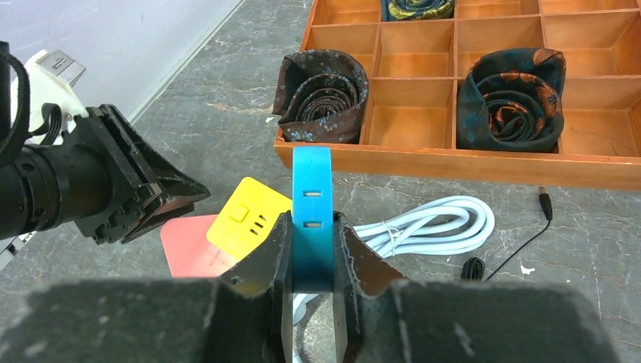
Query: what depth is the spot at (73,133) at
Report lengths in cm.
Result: That's 25.0 centimeters.
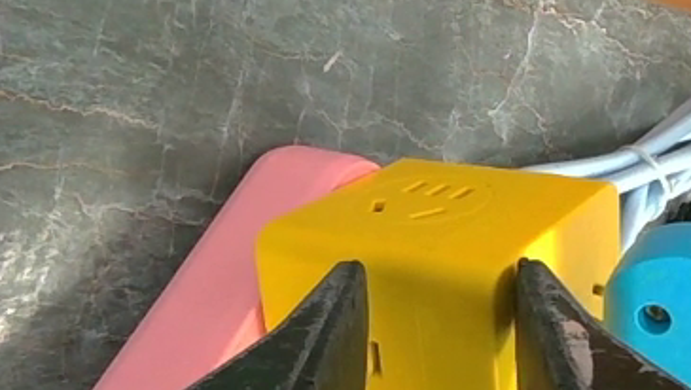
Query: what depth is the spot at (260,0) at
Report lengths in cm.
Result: That's 21.1 centimeters.
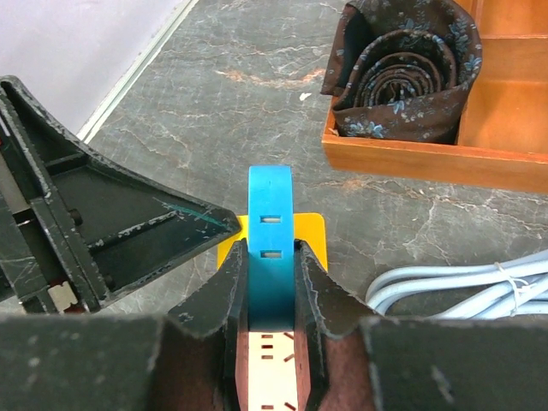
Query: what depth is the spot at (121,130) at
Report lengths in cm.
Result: That's 38.6 centimeters.
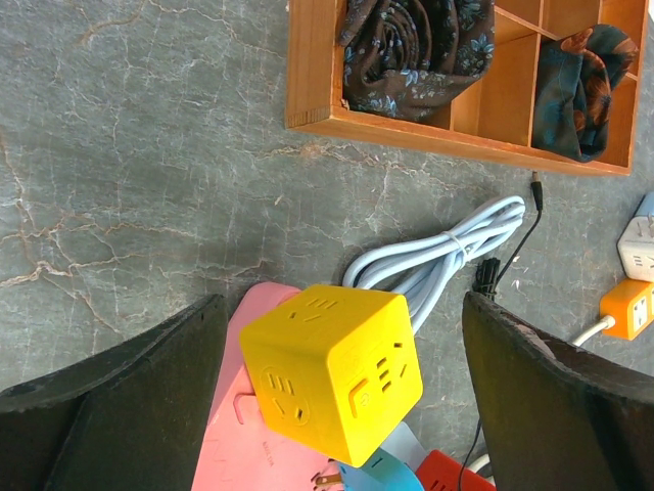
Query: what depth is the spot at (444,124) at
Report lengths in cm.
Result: That's 26.6 centimeters.
